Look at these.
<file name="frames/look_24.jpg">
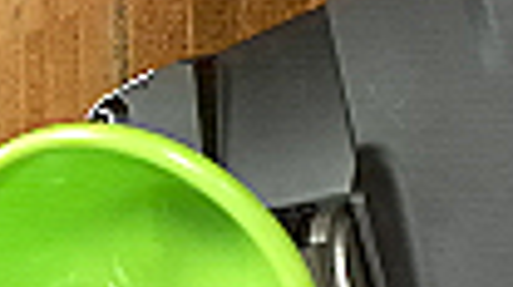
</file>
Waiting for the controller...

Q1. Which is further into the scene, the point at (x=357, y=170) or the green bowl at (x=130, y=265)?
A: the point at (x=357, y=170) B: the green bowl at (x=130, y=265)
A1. A

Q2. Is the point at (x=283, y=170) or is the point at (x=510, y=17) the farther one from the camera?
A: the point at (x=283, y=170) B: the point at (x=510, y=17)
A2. A

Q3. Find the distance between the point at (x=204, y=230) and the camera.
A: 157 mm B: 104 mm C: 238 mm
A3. A

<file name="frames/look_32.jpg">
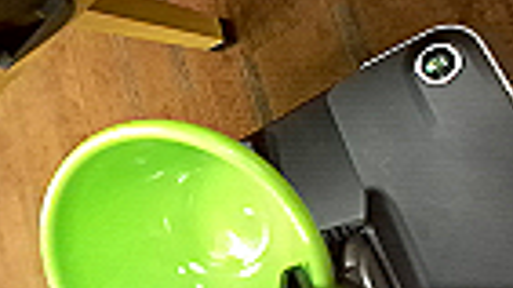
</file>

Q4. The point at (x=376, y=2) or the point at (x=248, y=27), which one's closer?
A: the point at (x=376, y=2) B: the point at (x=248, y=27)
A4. A

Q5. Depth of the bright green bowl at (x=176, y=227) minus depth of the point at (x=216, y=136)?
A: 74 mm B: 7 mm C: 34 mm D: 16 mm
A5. C

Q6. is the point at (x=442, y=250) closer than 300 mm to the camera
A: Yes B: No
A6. B

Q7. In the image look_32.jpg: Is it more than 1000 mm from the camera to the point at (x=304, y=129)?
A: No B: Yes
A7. A

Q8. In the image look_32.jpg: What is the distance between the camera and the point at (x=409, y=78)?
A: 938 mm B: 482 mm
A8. B

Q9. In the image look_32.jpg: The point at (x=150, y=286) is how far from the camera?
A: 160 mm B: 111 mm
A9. A

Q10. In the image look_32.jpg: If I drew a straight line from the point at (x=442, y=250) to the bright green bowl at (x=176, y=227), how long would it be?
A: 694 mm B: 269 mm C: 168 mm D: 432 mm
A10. D

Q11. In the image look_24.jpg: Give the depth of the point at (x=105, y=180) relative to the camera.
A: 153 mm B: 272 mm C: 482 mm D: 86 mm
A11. A

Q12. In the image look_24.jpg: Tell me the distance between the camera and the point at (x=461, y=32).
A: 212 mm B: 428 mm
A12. B

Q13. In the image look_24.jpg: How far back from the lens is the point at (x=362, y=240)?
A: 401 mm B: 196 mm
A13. A

